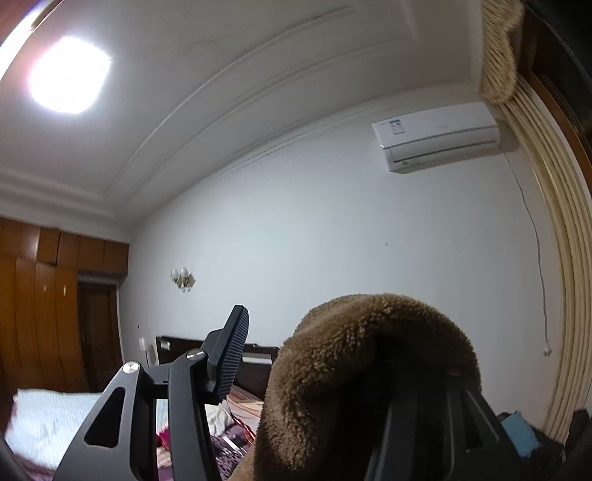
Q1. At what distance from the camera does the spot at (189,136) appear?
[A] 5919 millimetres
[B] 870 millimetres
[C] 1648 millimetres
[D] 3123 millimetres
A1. C

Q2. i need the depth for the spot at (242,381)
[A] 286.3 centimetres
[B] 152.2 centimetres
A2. B

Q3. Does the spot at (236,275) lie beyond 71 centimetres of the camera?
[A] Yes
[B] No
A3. A

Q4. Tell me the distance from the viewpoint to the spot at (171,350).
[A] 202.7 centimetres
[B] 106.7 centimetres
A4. A

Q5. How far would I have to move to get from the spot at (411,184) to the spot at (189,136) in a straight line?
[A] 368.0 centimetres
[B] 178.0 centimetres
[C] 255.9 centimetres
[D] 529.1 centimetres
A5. B

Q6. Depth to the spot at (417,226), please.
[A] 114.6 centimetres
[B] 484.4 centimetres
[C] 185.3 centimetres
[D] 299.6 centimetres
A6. A

